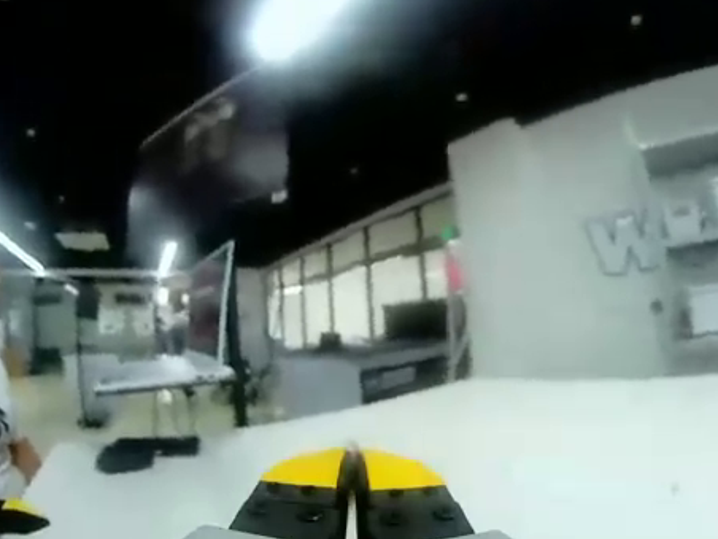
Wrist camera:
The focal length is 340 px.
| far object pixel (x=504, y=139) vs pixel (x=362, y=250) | Pixel (x=362, y=250). |
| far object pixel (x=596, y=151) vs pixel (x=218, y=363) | Pixel (x=596, y=151). |
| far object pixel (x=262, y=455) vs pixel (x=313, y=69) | Pixel (x=313, y=69). |
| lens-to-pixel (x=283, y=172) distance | 0.6 m. |
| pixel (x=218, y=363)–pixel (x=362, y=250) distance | 3.9 m. |
